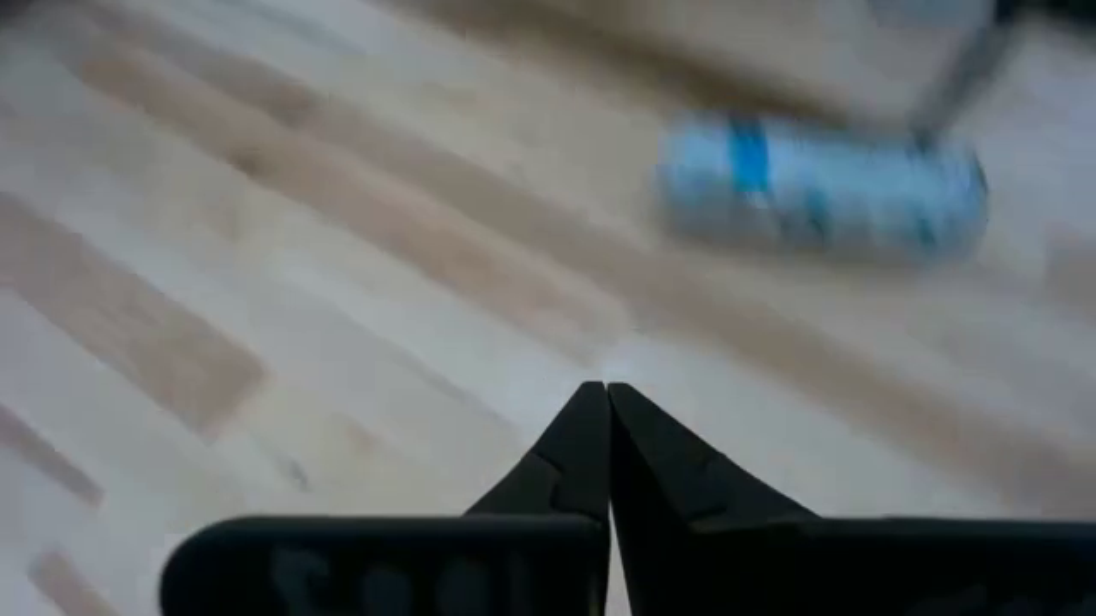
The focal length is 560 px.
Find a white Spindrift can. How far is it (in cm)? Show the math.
Position in the image: (778, 182)
Edges: (660, 170), (985, 207)
Apparent size = sqrt((985 - 660)**2 + (207 - 170)**2) = 327 px
Physical size ~ 16.8 cm
Distance = focal length * physical size / apparent size = 560 * 16.8 / 327 = 28.8 cm
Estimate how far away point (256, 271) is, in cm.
32.7
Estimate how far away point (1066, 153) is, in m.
0.357
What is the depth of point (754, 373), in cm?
29.5
